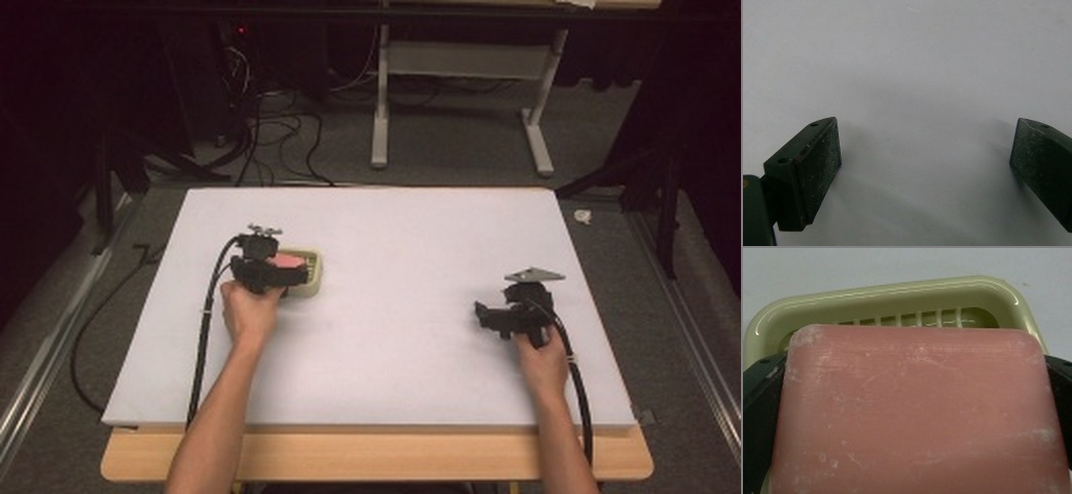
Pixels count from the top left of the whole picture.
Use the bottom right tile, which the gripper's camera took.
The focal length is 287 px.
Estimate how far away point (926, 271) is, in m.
0.171
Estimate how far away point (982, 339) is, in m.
0.073
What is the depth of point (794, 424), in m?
0.065
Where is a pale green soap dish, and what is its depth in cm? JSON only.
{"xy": [879, 304], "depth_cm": 12.7}
